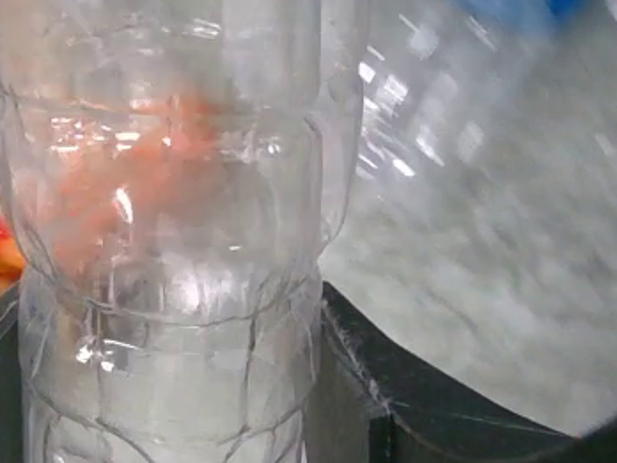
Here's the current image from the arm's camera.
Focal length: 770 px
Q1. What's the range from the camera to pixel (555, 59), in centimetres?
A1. 33.9 centimeters

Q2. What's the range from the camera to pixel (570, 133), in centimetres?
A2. 33.4 centimeters

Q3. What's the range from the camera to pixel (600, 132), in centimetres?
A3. 33.2 centimeters

